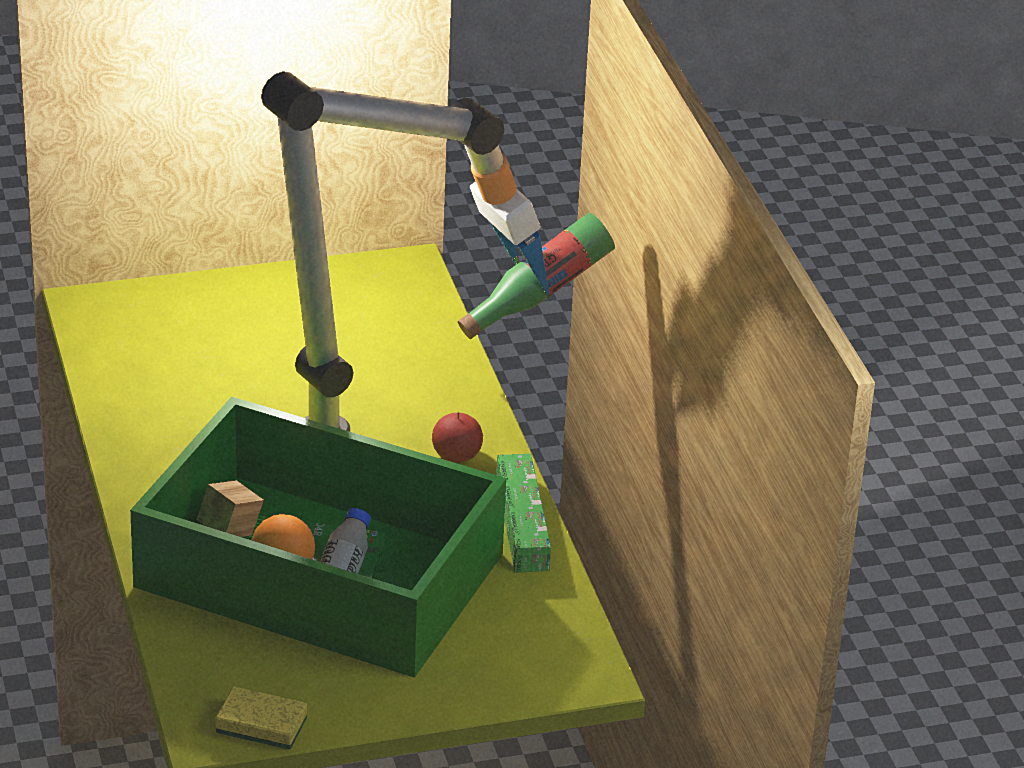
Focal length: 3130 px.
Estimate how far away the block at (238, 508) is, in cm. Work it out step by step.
Real span ≈ 6.9 cm
Endpoints: (204, 498), (257, 515)
Span in pixels = √((257 − 204)² + (515 − 498)²) = 56 px
Distance from the camera = focal length × real span ÷ span in pixels = 3130 × 6.9 ÷ 56 = 385.7 cm
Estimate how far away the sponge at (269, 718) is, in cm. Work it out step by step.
Real span ≈ 9.6 cm
Endpoints: (221, 708), (301, 726)
Span in pixels = √((301 − 221)² + (726 − 708)²) = 82 px
Distance from the camera = focal length × real span ÷ span in pixels = 3130 × 9.6 ÷ 82 = 366.4 cm
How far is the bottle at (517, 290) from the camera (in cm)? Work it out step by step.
Real span ≈ 23.4 cm
Endpoints: (463, 330), (605, 228)
Span in pixels = √((605 − 463)² + (330 − 228)²) = 175 px
Distance from the camera = focal length × real span ÷ span in pixels = 3130 × 23.4 ÷ 175 = 418.5 cm
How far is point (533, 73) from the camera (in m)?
6.506
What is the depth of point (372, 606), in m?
3.685
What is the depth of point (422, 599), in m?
3.668
